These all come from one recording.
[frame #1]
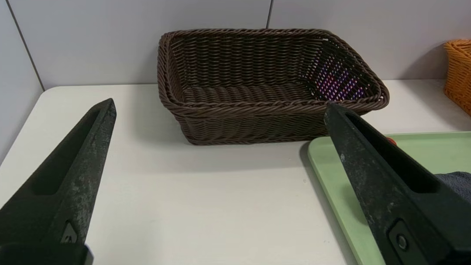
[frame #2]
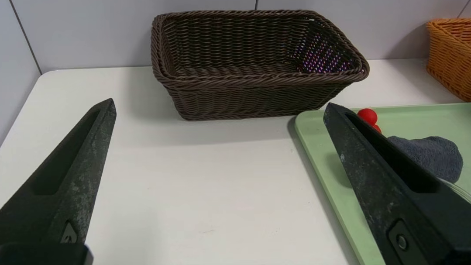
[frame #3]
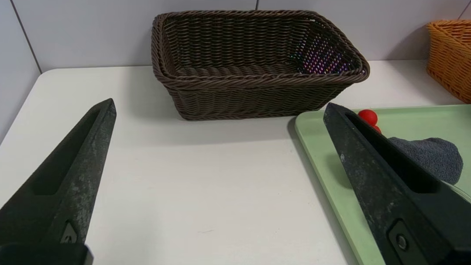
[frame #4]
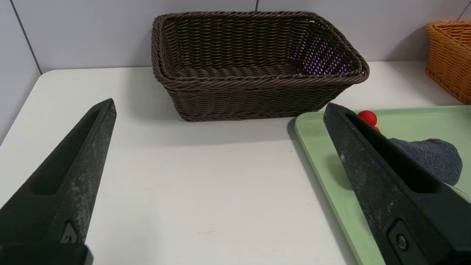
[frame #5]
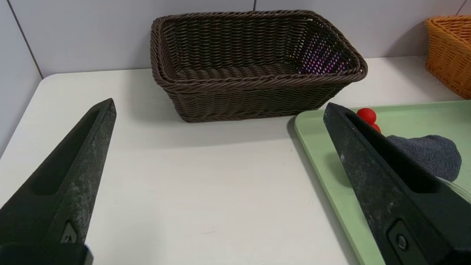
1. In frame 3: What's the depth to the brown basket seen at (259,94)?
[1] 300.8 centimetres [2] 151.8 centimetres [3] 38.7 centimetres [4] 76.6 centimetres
[3]
